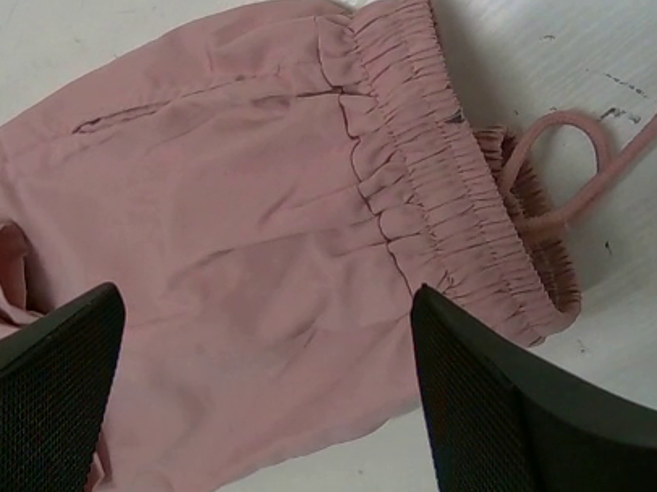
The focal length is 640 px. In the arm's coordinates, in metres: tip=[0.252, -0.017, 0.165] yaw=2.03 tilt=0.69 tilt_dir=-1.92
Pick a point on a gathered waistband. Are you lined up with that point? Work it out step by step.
Gathered waistband: at (453, 190)
Where the gripper would land, going straight down: (430, 160)
Gap right in the picture ~ 0.011 m
Gap up in the picture ~ -0.009 m
Picture right, in the arm's axes = (cos(yaw), sin(yaw)) = (cos(2.03), sin(2.03)) = (-0.443, 0.896)
Picture up, in the arm's axes = (-sin(yaw), cos(yaw)) = (-0.896, -0.443)
Move = gap right * picture right + gap up * picture up = 0.011 * (-0.443, 0.896) + (-0.009) * (-0.896, -0.443) = (0.003, 0.014) m
Goal = tip + move = (0.252, -0.017) + (0.003, 0.014) = (0.255, -0.003) m
Length of the move = sqrt(0.003**2 + 0.014**2) = 0.014 m
Lined up (within 0.02 m)? 0.014 < 0.02, so yes
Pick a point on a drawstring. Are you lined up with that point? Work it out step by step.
Drawstring: at (649, 133)
Where the gripper would land, going straight down: (430, 160)
Gap right in the picture ~ 0.072 m
Gap up in the picture ~ 0.013 m
Picture right, in the arm's axes = (cos(yaw), sin(yaw)) = (cos(2.03), sin(2.03)) = (-0.443, 0.896)
Picture up, in the arm's axes = (-sin(yaw), cos(yaw)) = (-0.896, -0.443)
Move = gap right * picture right + gap up * picture up = 0.072 * (-0.443, 0.896) + 0.013 * (-0.896, -0.443) = (-0.044, 0.059) m
Goal = tip + move = (0.252, -0.017) + (-0.044, 0.059) = (0.208, 0.042) m
Length of the move = sqrt((-0.044)**2 + 0.059**2) = 0.074 m
Lined up (within 0.02 m)? 0.074 >= 0.02, so no
